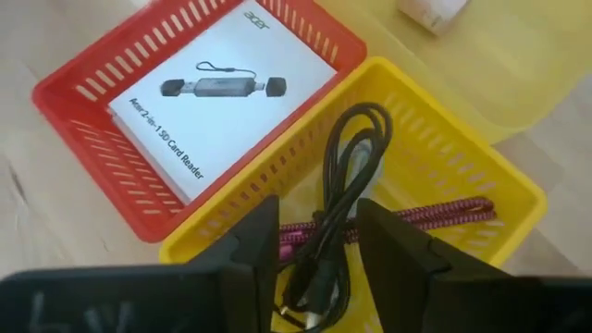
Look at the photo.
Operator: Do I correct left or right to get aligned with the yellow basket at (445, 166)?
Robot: Right.
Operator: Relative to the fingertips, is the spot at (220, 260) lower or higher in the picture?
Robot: Lower.
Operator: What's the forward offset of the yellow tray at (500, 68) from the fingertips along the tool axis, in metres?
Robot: 0.146 m.
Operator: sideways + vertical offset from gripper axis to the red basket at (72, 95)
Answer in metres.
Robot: Left by 0.142 m and up by 0.033 m.
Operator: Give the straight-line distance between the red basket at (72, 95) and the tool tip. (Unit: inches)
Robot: 6.6 in.
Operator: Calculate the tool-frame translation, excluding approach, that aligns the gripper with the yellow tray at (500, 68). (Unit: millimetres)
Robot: Right by 147 mm and up by 45 mm.
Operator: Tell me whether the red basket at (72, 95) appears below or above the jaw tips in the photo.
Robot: Above.
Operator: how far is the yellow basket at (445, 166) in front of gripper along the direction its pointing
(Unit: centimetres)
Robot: 7.5 cm.
